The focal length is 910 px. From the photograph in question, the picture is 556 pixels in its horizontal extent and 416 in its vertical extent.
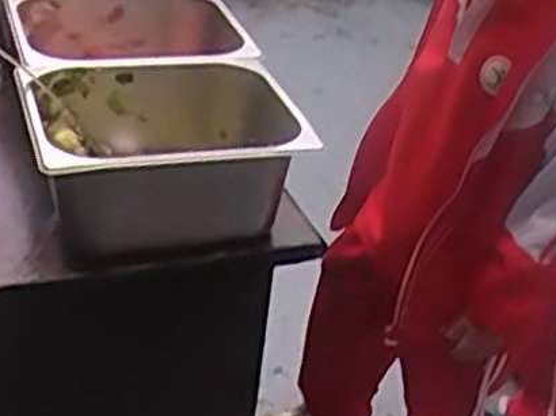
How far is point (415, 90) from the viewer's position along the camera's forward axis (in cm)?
127.7

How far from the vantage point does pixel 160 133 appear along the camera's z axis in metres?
1.269

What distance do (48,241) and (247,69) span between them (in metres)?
0.358

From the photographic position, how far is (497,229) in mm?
1196

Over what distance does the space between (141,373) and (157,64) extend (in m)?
0.416

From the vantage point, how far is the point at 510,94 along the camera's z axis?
114.7 cm

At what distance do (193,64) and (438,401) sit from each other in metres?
0.642

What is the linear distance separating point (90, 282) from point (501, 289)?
1.763 ft

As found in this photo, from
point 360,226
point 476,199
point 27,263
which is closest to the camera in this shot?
point 27,263

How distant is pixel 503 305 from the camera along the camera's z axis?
121.3 cm

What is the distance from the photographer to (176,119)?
1.270 meters

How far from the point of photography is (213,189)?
1095mm

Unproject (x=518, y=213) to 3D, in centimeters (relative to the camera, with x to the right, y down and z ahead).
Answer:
(31.3, 0.7, 117.4)

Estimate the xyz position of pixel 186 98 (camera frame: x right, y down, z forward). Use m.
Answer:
(-0.128, -0.154, 1.278)

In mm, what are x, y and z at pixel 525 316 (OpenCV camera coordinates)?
(330, 144, 1198)

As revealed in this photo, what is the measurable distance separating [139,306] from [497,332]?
48.9 centimetres

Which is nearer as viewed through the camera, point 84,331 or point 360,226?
point 84,331

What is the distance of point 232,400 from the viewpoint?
1240mm

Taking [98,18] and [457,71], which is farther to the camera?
[98,18]

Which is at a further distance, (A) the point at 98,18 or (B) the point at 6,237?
(A) the point at 98,18

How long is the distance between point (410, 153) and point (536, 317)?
0.965ft

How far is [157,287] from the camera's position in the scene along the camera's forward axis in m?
1.152

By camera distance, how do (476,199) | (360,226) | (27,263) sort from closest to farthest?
(27,263) < (476,199) < (360,226)
